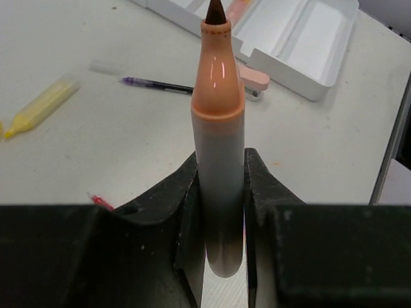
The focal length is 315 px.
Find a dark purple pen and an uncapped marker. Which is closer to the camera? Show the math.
Dark purple pen: at (158, 85), depth ≈ 43.2 cm
Uncapped marker: at (219, 133), depth ≈ 8.4 cm
Compare the depths: 8.4 < 43.2
Closer to the camera: uncapped marker
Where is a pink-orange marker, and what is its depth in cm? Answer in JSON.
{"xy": [241, 1], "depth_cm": 55.3}
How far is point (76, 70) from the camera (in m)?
0.413
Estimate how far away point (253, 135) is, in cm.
44.3
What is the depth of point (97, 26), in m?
0.458
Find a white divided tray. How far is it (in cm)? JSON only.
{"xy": [325, 60], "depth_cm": 56.2}
